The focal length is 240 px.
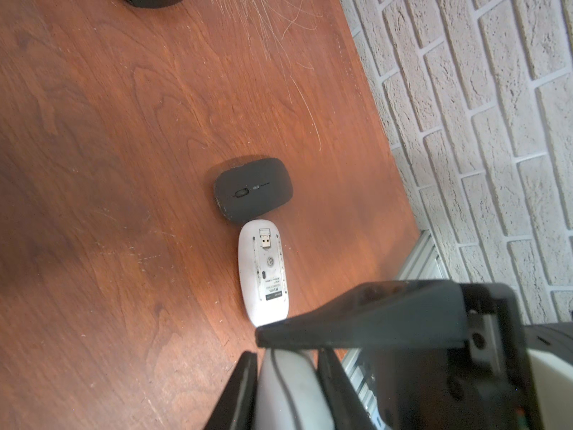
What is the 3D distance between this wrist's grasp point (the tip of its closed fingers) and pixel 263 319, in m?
0.166

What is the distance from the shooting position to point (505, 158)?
18.63 inches

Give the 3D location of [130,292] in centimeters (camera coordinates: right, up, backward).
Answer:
(-13.1, -6.2, -20.3)

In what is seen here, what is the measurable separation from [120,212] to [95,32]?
6.07 inches

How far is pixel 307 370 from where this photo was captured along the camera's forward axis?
77 mm

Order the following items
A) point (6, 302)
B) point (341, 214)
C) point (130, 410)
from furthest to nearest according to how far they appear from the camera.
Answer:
point (341, 214) > point (130, 410) > point (6, 302)

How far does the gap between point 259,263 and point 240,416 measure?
0.668 feet

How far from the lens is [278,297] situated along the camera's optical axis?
0.871 ft

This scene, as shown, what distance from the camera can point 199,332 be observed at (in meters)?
0.232

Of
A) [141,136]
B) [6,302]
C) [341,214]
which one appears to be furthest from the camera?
[341,214]

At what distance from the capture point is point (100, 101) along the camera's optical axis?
214mm

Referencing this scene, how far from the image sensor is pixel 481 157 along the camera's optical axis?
1.635 ft

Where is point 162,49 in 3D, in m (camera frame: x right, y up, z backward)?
(-0.130, 0.161, -0.257)

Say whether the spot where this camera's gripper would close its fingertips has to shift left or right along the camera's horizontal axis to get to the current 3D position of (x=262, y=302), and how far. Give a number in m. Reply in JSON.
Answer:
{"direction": "left", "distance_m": 0.026}

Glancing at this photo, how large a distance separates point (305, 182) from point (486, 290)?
274 mm

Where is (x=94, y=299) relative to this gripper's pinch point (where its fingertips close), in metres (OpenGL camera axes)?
(-0.151, -0.009, -0.094)

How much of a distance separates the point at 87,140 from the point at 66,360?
15.9 centimetres

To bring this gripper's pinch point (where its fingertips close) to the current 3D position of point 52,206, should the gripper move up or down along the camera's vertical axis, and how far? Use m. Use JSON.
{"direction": "up", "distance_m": 0.059}

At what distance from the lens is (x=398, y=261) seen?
0.512 meters

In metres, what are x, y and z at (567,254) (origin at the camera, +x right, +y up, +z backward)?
(0.557, -0.074, -0.466)

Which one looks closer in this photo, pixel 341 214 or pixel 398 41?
pixel 341 214

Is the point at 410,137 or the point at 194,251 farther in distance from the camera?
the point at 410,137

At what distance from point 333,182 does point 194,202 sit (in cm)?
24.0

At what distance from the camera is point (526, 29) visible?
1.297 ft

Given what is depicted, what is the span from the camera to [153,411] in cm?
19.8

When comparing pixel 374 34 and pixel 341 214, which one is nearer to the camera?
pixel 341 214

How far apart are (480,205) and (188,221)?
0.604 meters
